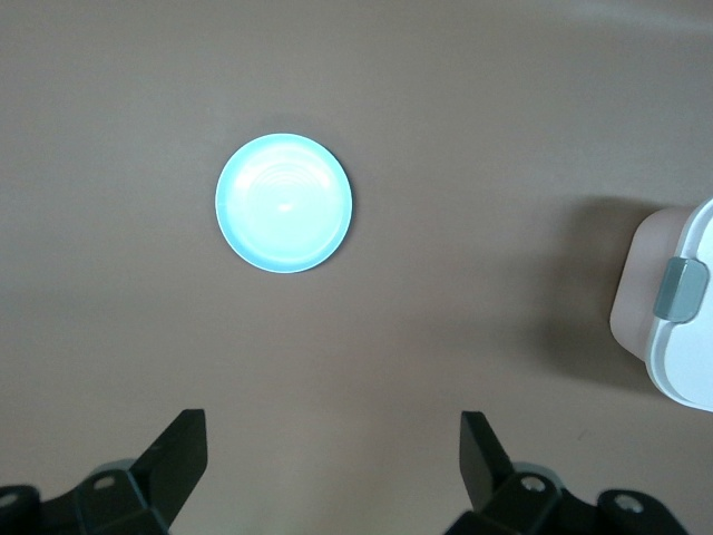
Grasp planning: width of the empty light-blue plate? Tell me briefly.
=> Close to 18.6 centimeters.
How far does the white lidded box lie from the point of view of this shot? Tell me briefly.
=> 43.7 centimeters, roughly.
